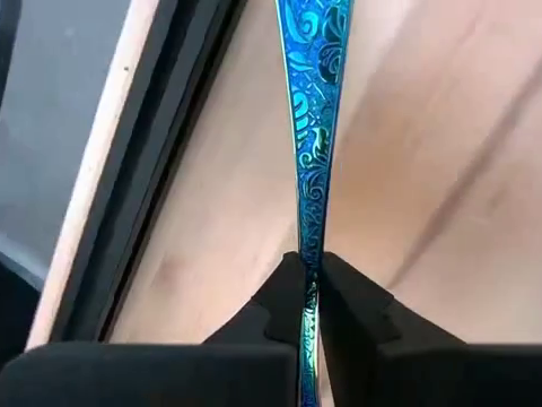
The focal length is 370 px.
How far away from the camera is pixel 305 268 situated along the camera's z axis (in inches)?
3.61

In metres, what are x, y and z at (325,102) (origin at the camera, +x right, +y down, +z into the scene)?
(0.012, -0.023, 0.082)

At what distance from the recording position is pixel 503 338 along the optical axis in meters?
0.135

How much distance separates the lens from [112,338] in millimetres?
185

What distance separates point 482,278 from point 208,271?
4.30 inches

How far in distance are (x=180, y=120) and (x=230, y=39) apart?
3.5cm

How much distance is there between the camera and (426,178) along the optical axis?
0.128 m

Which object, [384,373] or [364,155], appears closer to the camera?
[384,373]

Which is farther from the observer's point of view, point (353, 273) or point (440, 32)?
point (440, 32)

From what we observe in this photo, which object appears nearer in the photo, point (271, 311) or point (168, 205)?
point (271, 311)

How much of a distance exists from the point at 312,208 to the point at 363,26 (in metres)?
0.071

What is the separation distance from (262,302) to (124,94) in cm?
9.8

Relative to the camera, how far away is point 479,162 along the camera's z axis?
12.3cm

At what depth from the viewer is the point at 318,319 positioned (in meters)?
0.093

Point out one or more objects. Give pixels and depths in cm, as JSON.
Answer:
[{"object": "blue patterned utensil", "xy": [309, 135], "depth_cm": 8.5}]

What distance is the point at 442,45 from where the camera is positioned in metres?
0.117

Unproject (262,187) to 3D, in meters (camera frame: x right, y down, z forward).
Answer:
(-0.003, -0.006, 0.144)

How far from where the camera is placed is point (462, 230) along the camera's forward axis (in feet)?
0.424
